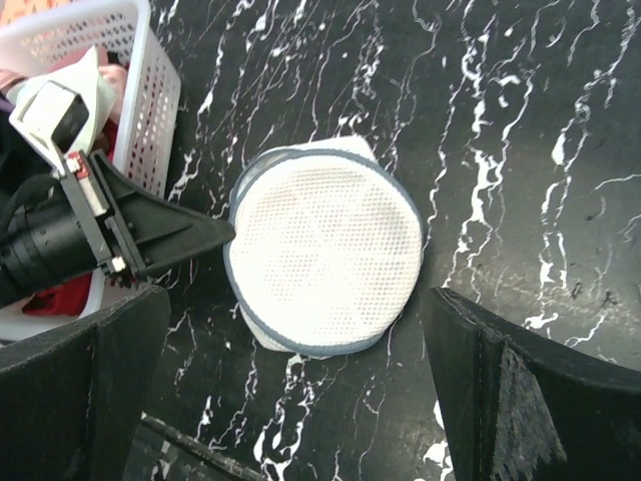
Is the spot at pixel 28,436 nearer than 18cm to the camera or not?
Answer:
yes
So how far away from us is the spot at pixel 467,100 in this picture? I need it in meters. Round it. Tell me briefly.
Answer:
Seen from the camera, the spot at pixel 467,100 lies at a depth of 0.39m.
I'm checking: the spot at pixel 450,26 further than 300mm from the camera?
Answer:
yes
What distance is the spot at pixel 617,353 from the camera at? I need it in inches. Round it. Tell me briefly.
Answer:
Along the camera's viewing axis, the spot at pixel 617,353 is 12in out.
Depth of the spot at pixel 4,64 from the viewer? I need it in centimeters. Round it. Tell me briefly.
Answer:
The distance between the lens and the spot at pixel 4,64 is 52cm.
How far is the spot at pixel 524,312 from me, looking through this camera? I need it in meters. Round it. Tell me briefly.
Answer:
The spot at pixel 524,312 appears at a camera distance of 0.33m.
